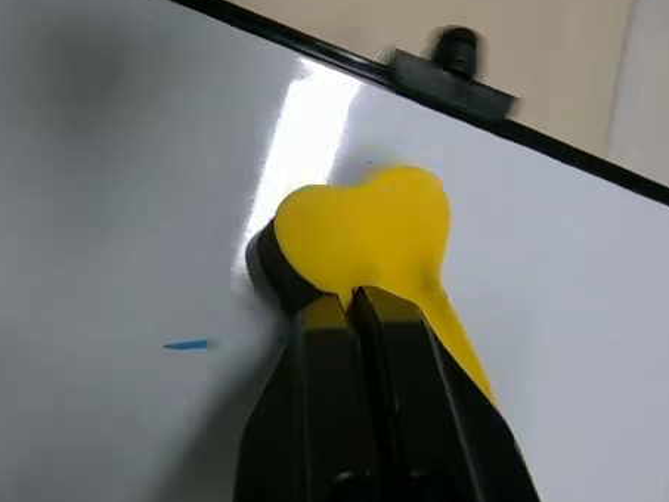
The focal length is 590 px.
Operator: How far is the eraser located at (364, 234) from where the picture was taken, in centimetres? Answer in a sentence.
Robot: From the viewpoint of this photo, the eraser located at (364, 234) is 10.5cm away.
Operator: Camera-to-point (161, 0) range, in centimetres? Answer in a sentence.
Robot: Measured from the camera, point (161, 0) is 10.7cm away.
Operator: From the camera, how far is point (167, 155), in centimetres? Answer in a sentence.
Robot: The range from the camera to point (167, 155) is 10.6cm.
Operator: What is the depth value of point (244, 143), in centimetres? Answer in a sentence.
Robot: Point (244, 143) appears at a camera distance of 11.1cm.
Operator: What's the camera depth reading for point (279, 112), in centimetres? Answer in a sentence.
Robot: Point (279, 112) sits 11.4cm from the camera.
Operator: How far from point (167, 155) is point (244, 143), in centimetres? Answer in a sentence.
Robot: A straight line from point (244, 143) to point (167, 155) would be 1.5cm long.
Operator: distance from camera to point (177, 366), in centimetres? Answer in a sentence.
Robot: From where the picture was taken, point (177, 366) is about 10.2cm away.
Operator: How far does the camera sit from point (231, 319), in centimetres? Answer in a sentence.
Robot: The range from the camera to point (231, 319) is 10.7cm.
